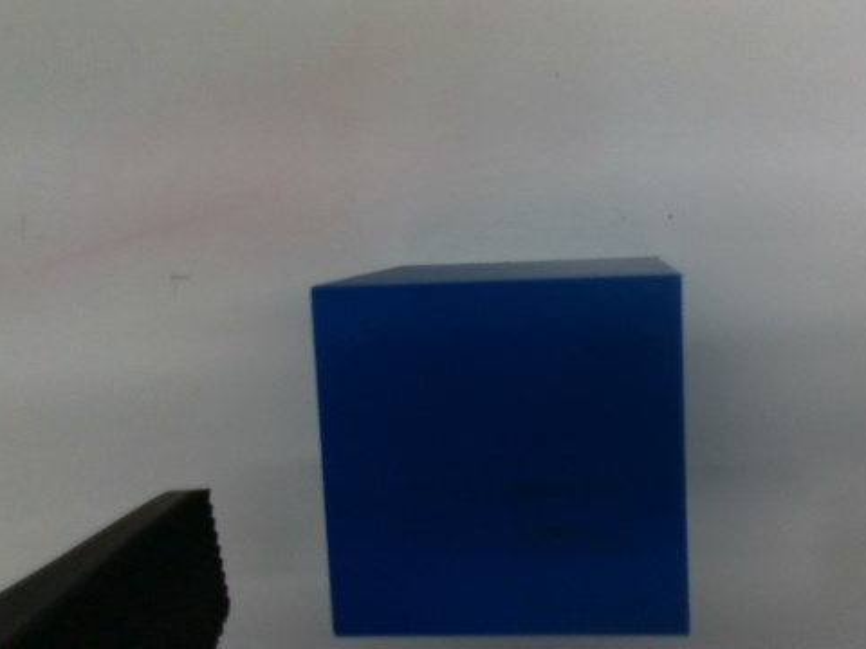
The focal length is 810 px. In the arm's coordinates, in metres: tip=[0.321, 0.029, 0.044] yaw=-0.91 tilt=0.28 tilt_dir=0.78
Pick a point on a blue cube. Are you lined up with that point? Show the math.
Blue cube: pixel (500, 447)
Going straight down, the gripper lands at: (570, 548)
Gap right in the image ≈ -0.010 m
Gap up in the image ≈ 0.017 m
Image right, in the arm's axes = (cos(yaw), sin(yaw)) = (cos(-0.91), sin(-0.91)) = (0.614, -0.790)
Image up, in the arm's axes = (-sin(yaw), cos(yaw)) = (0.790, 0.614)
Move = gap right × image right + gap up × image up = -0.010 × (0.614, -0.790) + 0.017 × (0.790, 0.614) = (0.007, 0.018) m
Target = tip + move = (0.321, 0.029) + (0.007, 0.018) = (0.328, 0.047) m
Length of the move = √(0.007² + 0.018²) = 0.019 m
Lined up (within 0.02 m)? 0.019 < 0.02, so yes
